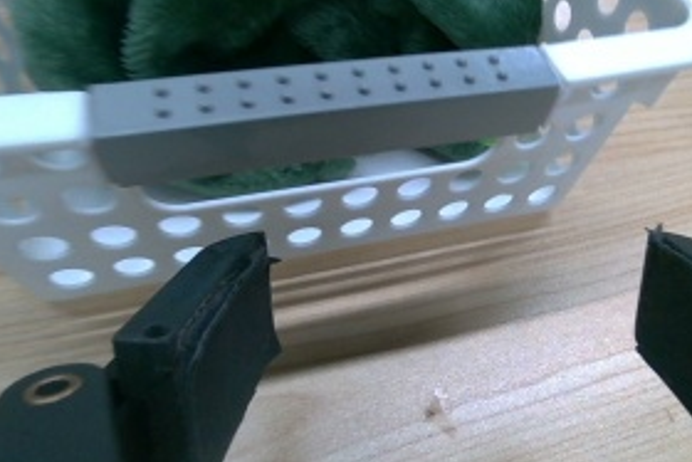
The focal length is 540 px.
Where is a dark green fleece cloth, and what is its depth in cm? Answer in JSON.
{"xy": [137, 6], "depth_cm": 12.4}
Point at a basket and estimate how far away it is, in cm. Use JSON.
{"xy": [92, 218], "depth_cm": 11.1}
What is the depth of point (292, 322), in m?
0.148
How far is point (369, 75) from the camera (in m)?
0.093
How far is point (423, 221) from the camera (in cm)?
15.5
